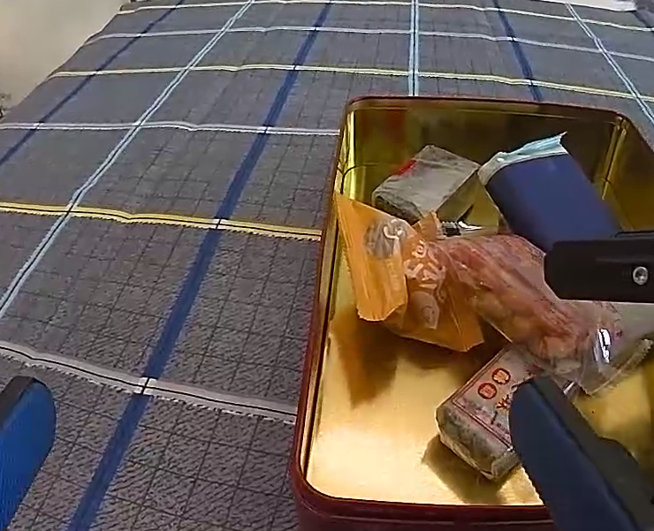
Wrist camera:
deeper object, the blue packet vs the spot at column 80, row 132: the spot at column 80, row 132
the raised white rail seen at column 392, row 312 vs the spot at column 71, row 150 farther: raised white rail not found
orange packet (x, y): column 404, row 278
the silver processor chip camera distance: no silver processor chip in this image
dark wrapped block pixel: column 420, row 180
